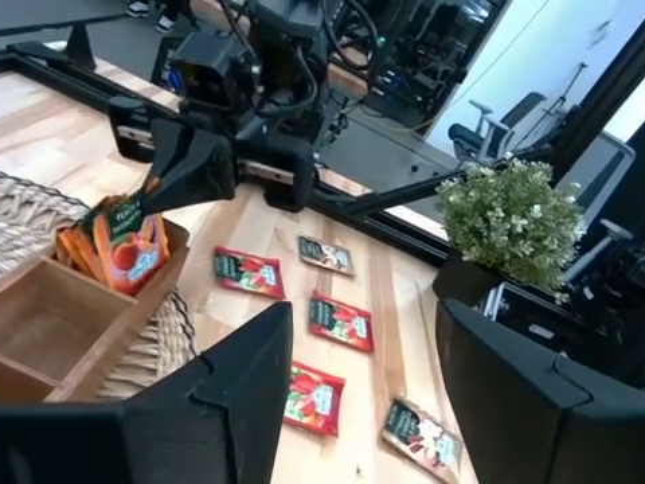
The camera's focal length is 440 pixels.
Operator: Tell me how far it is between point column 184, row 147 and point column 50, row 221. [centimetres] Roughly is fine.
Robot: 15 centimetres
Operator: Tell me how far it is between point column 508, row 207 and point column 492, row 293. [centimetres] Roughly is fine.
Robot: 16 centimetres
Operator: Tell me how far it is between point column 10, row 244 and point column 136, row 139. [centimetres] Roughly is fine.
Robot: 13 centimetres
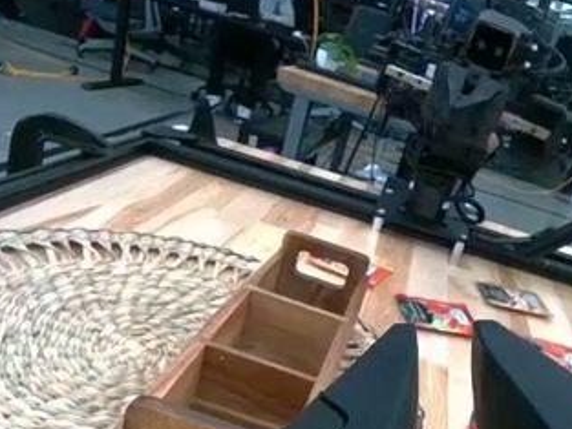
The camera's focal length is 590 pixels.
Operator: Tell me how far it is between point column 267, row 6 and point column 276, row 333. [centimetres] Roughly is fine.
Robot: 409 centimetres
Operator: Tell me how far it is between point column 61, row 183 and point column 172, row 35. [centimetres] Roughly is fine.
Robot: 457 centimetres
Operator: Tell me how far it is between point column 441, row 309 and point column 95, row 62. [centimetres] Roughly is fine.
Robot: 513 centimetres
